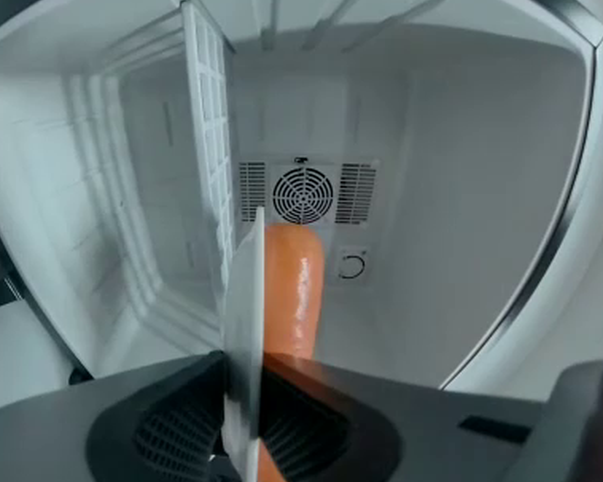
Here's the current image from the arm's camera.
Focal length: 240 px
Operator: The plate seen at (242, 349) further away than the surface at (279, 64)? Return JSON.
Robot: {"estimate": false}
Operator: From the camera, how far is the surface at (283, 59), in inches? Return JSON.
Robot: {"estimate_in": 8.9}
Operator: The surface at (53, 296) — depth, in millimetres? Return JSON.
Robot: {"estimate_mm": 144}
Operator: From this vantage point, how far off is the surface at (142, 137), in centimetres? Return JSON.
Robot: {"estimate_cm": 23.8}
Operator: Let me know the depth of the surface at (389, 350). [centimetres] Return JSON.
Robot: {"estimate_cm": 32.7}
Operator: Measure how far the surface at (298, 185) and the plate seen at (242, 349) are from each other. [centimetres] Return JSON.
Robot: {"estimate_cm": 24.3}
